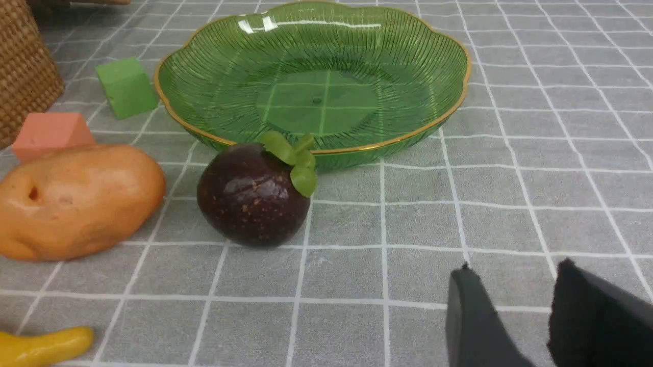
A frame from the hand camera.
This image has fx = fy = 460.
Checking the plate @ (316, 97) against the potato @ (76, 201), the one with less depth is the potato.
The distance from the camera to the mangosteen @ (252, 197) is 25cm.
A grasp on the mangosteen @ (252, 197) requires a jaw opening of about 7cm.
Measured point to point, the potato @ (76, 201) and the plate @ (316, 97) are 22cm apart.
